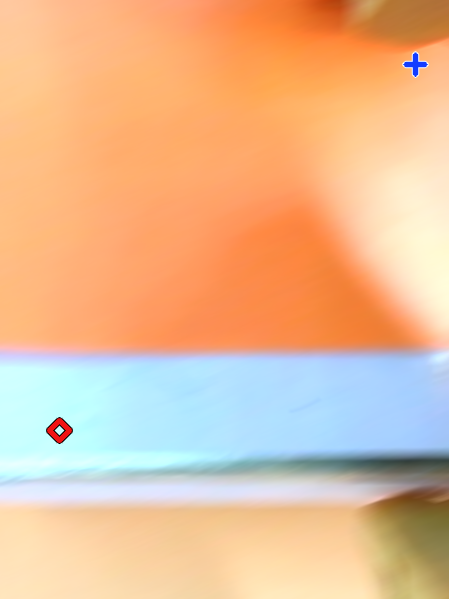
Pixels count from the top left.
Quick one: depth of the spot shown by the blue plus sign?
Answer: 128 mm
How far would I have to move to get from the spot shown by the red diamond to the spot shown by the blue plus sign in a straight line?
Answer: 117 mm
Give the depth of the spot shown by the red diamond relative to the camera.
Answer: 87 mm
